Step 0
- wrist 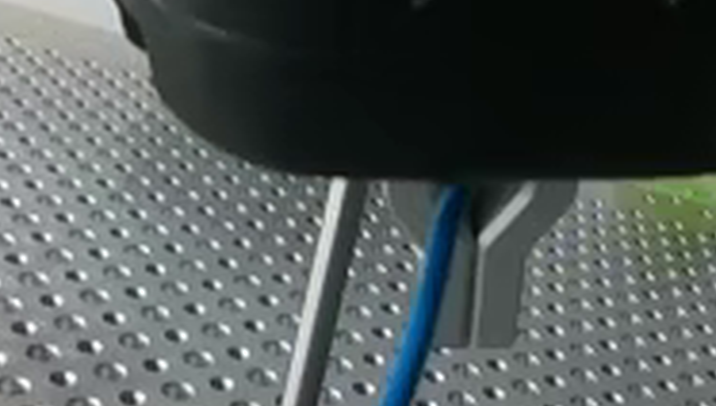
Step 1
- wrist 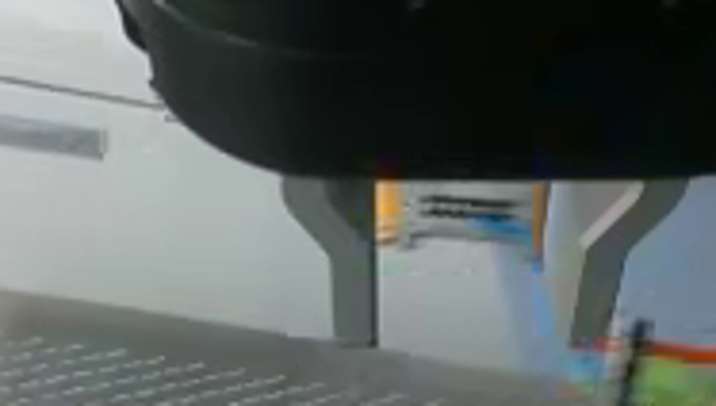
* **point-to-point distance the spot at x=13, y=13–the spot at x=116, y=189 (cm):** 30.5
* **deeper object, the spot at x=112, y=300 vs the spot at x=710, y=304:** spot at x=112, y=300
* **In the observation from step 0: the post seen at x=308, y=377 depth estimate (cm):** 24.6
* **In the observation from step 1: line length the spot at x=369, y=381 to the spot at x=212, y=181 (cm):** 50.7
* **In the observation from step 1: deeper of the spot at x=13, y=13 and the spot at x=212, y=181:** spot at x=13, y=13
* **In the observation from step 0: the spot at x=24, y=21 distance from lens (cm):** 62.8
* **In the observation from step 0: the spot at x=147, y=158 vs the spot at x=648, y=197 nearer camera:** spot at x=147, y=158
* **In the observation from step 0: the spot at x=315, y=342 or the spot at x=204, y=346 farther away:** spot at x=204, y=346
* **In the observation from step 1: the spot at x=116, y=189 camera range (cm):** 107.4
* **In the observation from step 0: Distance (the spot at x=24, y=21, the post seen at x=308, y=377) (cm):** 43.7
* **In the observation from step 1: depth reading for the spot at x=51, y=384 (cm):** 52.4
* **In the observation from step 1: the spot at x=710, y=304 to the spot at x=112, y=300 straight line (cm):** 55.2
